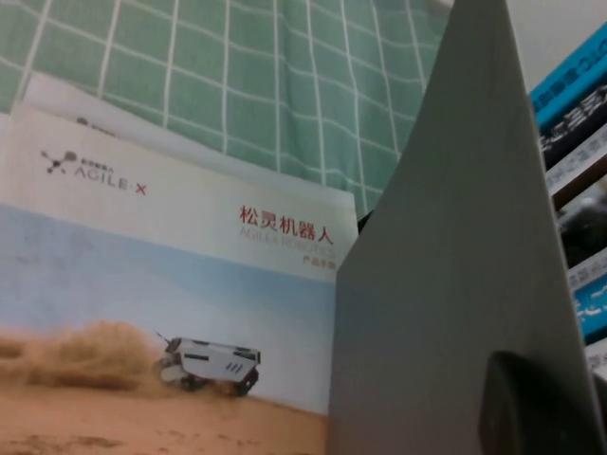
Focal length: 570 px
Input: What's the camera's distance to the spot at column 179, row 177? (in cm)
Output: Around 37.1 centimeters.
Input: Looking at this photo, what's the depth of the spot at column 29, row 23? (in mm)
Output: Around 380 millimeters.
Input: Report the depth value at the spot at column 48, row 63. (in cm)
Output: Around 37.0 centimeters.
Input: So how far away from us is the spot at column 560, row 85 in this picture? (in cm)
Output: Around 27.2 centimeters.
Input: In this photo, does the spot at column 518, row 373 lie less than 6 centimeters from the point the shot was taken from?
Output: No.
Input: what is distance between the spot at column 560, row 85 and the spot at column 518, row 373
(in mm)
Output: Around 214 millimeters.
